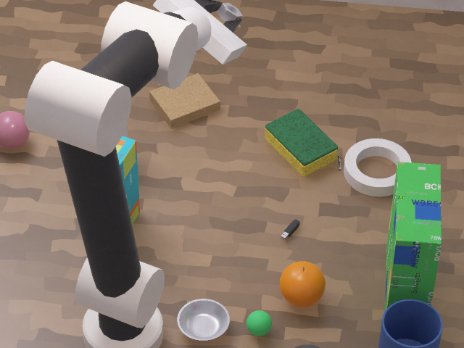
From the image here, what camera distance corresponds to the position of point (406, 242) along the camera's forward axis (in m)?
2.306

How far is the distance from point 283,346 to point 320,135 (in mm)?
436

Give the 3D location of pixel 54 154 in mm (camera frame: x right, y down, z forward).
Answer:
(-309, -35, 2703)

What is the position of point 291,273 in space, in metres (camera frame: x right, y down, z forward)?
(0.093, 0.157, 2.446)

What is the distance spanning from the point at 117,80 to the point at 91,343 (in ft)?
1.794

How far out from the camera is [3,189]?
104.15 inches

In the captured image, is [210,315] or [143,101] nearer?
[210,315]

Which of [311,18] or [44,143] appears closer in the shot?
[44,143]

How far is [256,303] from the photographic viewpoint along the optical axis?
2485 millimetres

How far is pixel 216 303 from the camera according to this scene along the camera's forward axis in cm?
245.7

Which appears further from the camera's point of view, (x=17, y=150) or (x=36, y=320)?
(x=17, y=150)

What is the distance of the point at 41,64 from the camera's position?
2.857 m

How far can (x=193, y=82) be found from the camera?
2.796m

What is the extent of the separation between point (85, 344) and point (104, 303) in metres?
0.127

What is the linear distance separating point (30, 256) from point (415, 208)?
642 millimetres

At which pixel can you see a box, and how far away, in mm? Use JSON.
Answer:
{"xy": [414, 233], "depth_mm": 2314}

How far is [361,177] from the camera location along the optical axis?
2639 millimetres

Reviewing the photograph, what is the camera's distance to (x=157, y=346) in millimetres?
2410
